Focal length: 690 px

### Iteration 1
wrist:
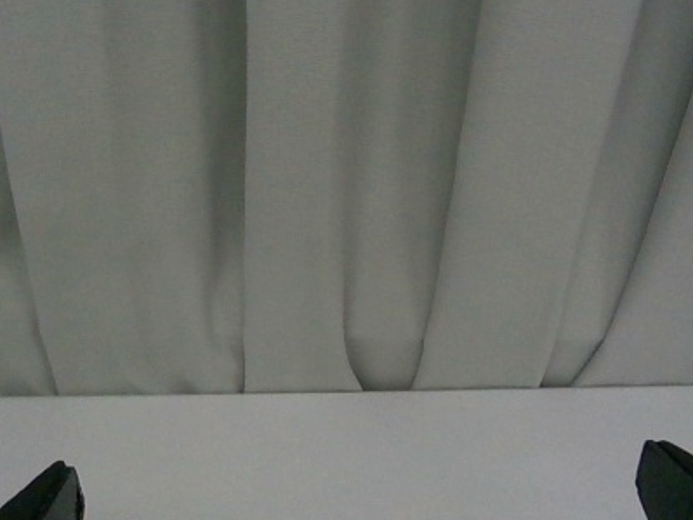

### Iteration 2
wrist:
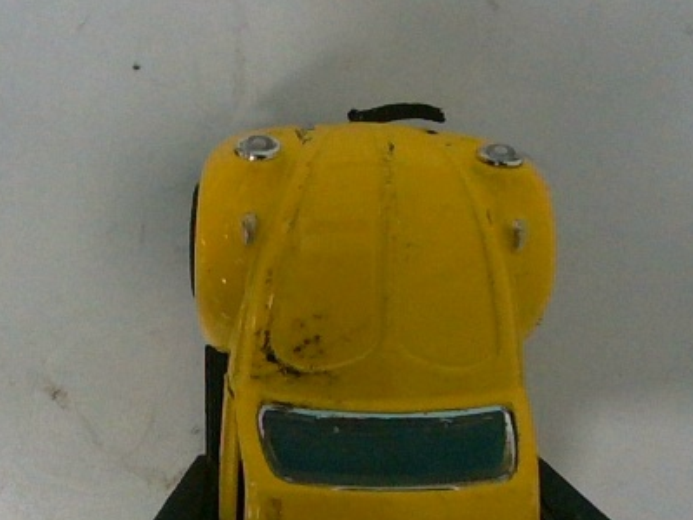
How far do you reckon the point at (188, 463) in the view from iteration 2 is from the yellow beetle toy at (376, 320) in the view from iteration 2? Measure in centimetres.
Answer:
5.0 cm
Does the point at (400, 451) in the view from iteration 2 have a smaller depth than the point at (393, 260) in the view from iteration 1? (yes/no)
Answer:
Yes
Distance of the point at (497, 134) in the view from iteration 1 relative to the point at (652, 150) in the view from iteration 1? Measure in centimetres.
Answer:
10.7 cm
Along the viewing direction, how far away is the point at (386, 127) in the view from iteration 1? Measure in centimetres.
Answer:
41.8 cm
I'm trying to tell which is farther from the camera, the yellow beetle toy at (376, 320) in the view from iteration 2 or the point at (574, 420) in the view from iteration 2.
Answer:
The point at (574, 420) in the view from iteration 2
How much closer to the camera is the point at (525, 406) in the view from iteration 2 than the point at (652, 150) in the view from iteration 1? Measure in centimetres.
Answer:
36.1 cm
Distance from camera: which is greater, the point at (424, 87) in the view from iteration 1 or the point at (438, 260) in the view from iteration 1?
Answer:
The point at (438, 260) in the view from iteration 1
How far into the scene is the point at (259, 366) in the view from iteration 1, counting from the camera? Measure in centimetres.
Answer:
50.9 cm
